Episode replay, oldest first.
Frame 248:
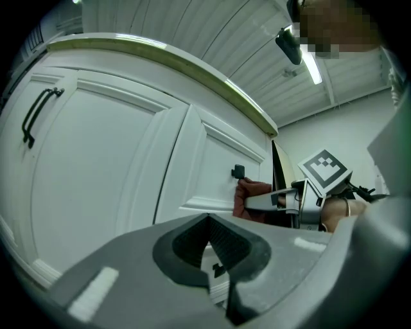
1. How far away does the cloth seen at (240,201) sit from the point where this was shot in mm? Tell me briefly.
188 mm or so.
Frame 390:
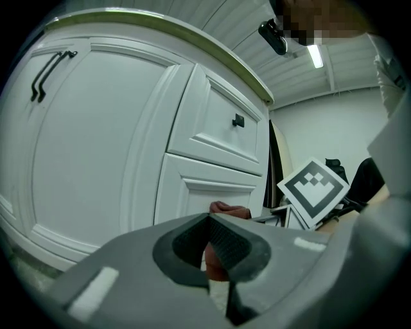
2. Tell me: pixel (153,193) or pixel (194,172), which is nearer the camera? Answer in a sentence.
I'd say pixel (153,193).
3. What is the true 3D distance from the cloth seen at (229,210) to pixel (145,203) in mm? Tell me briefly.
approx 130 mm
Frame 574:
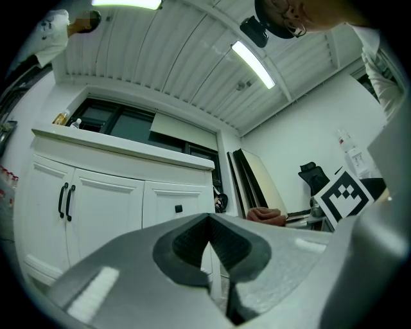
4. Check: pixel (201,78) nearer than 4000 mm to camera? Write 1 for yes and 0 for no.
1
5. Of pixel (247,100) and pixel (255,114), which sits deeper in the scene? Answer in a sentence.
Pixel (255,114) is deeper.
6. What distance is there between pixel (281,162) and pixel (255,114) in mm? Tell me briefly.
About 1524 mm apart.
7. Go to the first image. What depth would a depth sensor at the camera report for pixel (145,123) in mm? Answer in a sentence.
It's about 140 mm away.
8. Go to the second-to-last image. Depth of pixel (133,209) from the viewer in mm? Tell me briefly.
Looks like 113 mm.
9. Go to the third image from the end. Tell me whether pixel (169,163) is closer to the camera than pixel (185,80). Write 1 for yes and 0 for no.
1
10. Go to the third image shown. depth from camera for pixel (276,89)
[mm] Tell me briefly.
1699 mm or so.
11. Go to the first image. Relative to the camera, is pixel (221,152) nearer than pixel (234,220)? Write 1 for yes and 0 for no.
0
